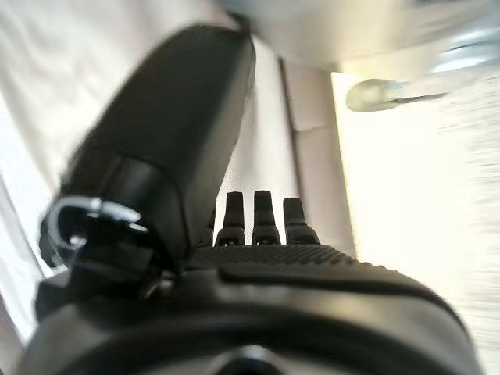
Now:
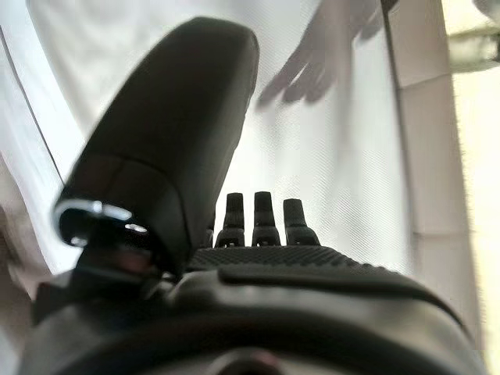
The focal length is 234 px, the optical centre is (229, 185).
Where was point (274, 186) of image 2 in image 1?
hidden
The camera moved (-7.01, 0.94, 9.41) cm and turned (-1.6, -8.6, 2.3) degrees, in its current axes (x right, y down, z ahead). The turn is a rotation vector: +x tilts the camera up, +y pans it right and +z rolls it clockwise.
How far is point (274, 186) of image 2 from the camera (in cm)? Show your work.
In image 1: hidden, so can't triangulate
Depth ~ 28.9 cm
